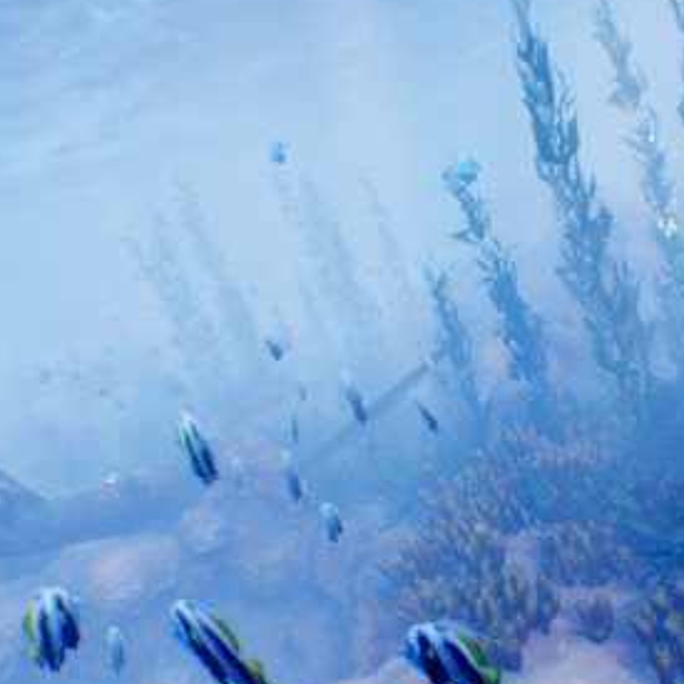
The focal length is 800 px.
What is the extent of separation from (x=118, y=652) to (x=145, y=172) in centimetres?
4929

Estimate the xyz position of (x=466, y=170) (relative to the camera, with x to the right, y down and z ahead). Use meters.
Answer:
(2.01, -2.56, 12.80)

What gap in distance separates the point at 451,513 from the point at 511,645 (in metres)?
3.60

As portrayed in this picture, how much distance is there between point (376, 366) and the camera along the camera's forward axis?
2952 cm

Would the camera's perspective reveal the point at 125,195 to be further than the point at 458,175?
Yes

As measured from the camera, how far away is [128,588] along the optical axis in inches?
635

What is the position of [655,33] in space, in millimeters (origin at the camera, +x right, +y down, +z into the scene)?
(24792, -23657, 63528)

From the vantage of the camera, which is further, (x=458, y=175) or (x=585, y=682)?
(x=458, y=175)

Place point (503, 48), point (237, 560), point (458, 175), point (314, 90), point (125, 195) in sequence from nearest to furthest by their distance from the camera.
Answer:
point (458, 175)
point (237, 560)
point (314, 90)
point (503, 48)
point (125, 195)

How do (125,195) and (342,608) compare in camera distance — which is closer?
(342,608)

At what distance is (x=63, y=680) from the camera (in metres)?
17.1

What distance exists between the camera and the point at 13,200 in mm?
51174

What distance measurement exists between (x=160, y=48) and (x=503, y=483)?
22930 millimetres

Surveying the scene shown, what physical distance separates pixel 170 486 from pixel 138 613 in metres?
2.82

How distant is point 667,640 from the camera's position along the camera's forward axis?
7716 mm

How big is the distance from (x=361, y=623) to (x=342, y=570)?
345 centimetres

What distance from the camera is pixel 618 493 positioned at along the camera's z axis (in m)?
9.57

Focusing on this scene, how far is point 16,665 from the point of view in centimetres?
1604

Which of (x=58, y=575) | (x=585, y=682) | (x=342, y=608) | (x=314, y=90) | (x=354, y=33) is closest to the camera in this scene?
(x=585, y=682)

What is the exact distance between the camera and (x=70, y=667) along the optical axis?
1697cm

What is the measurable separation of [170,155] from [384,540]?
41.2 meters

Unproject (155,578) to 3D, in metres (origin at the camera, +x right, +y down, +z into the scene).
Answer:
(-3.64, 4.84, 16.39)

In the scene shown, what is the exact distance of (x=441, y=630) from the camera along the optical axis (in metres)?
3.41
